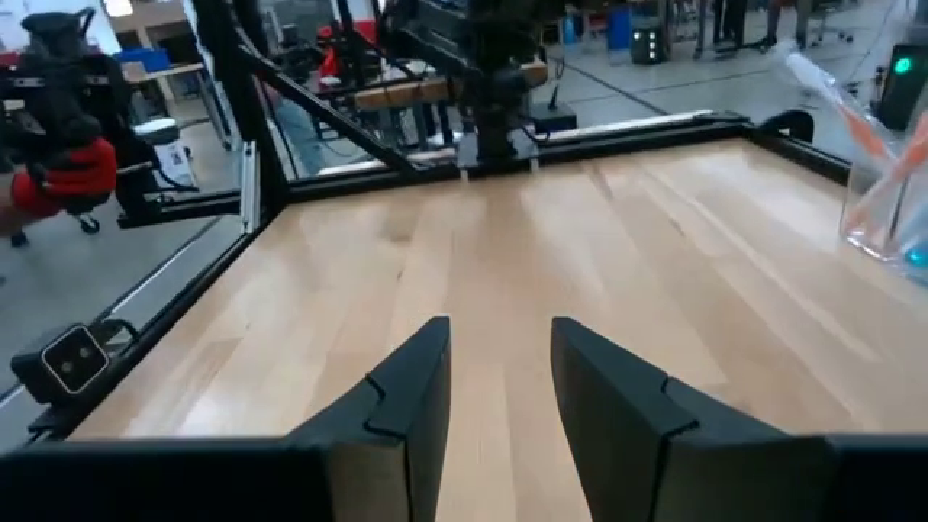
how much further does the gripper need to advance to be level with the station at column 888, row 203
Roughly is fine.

27 cm.

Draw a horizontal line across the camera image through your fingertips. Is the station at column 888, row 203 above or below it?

Above.

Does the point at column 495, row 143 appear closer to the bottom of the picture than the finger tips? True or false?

False.

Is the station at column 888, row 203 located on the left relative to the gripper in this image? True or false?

False.

